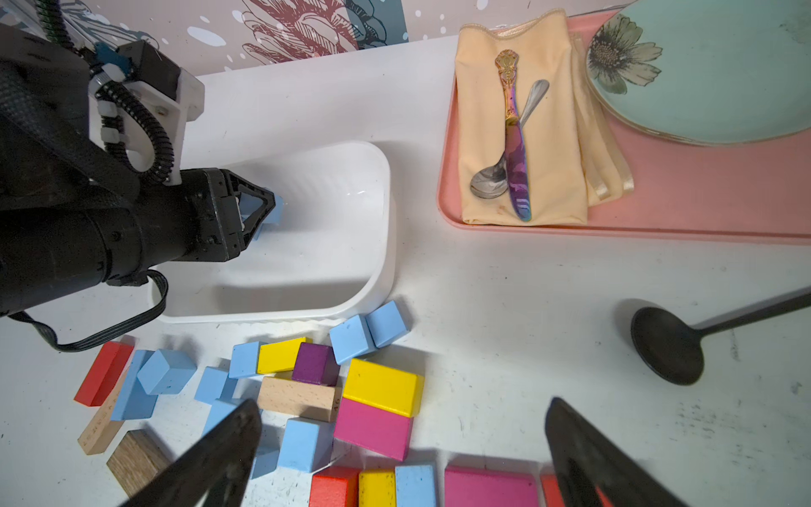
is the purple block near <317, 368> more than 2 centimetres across yep
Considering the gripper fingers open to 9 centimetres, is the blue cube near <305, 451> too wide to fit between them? nope
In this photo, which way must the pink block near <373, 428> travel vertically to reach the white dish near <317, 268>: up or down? up
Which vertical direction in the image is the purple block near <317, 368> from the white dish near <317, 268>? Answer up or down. down
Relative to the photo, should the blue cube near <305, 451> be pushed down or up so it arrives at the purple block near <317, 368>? up
